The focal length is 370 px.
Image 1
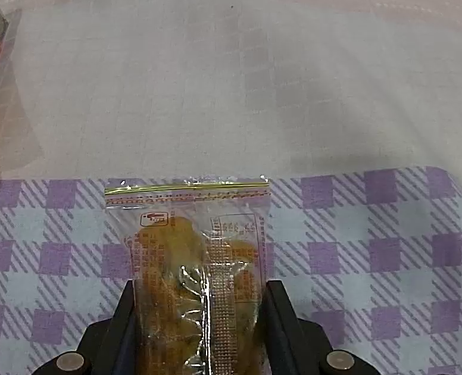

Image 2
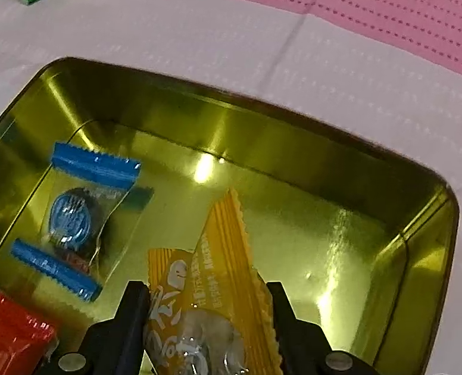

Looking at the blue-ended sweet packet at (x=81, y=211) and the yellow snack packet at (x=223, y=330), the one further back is the blue-ended sweet packet.
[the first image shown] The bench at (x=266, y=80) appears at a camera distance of 0.157 m.
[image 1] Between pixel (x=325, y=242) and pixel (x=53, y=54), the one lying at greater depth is pixel (x=53, y=54).
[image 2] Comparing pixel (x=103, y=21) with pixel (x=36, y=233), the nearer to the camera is pixel (x=36, y=233).
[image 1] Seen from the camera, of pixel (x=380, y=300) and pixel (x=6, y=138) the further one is pixel (x=6, y=138).
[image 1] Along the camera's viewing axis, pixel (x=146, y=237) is 0.111 m out.
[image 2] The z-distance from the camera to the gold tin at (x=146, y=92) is 0.140 m.
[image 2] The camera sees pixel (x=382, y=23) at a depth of 0.212 m.
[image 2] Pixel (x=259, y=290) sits 0.079 m from the camera.
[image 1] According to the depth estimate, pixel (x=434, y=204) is 0.125 m from the camera.
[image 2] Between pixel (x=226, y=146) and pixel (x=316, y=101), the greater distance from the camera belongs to pixel (x=316, y=101).
